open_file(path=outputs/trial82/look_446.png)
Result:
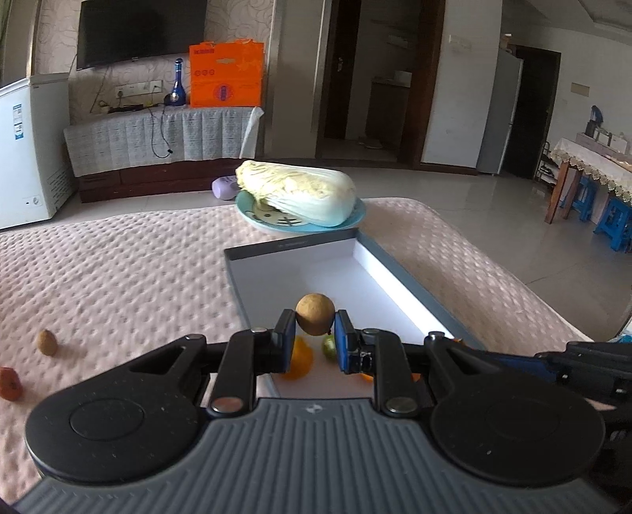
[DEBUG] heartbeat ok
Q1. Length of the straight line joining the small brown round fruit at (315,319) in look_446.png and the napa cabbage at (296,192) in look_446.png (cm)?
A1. 30.0

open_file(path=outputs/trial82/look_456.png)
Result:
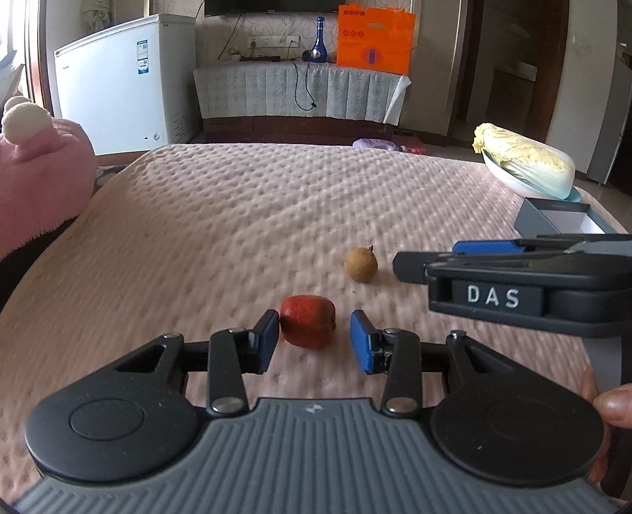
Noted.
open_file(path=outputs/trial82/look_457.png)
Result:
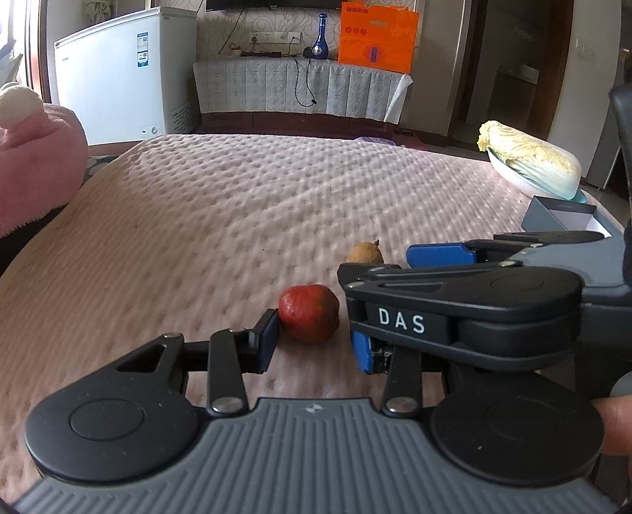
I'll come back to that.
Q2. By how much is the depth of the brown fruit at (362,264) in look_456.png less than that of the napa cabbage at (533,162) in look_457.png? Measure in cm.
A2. 14.0

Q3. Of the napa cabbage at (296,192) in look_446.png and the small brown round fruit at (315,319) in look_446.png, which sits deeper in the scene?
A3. napa cabbage

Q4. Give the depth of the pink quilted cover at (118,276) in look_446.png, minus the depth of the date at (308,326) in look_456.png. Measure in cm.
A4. 15.0

